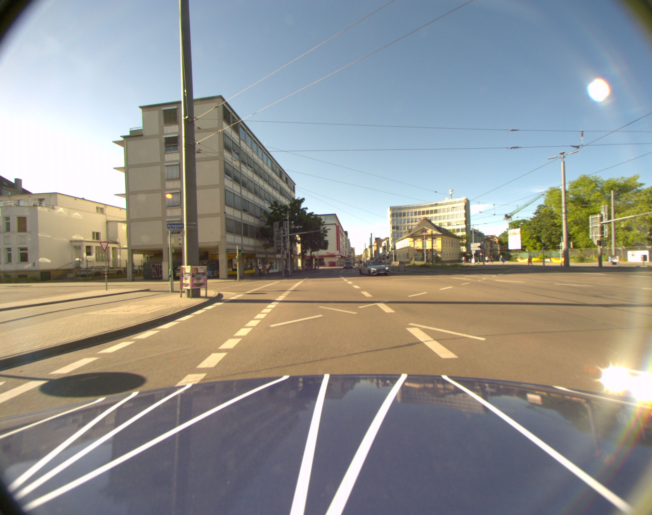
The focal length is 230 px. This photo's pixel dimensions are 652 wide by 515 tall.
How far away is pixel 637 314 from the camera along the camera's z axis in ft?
20.9

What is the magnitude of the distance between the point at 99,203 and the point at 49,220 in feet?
22.7

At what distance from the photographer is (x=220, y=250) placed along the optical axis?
24374mm

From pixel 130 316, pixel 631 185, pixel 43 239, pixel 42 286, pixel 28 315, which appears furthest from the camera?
pixel 631 185

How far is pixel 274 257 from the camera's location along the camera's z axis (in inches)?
1327

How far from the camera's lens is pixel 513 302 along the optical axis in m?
8.12

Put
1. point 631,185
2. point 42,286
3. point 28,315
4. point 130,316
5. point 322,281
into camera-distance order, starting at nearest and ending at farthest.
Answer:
point 130,316 < point 28,315 < point 322,281 < point 42,286 < point 631,185

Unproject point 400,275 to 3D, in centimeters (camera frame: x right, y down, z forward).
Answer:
(721, 155, 2257)

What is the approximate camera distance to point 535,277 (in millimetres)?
16443

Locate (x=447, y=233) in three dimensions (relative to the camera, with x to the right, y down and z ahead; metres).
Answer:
(41.27, -9.16, 78.56)

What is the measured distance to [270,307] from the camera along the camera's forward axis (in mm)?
8191

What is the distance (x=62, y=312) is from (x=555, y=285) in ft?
72.9

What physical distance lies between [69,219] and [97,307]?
114 feet

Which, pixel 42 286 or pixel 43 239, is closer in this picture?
pixel 42 286

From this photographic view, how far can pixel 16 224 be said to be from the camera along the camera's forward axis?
27.5m

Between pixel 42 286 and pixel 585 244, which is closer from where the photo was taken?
pixel 42 286

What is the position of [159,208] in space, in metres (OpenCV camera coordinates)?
(-18.69, -5.74, 25.48)

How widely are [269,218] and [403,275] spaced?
20.5m

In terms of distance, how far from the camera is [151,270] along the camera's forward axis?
27582 millimetres

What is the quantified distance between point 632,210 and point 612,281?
6033cm

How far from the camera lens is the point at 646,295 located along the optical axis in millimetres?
8921

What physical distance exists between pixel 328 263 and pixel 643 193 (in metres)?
72.6

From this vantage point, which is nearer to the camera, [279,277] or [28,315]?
[28,315]
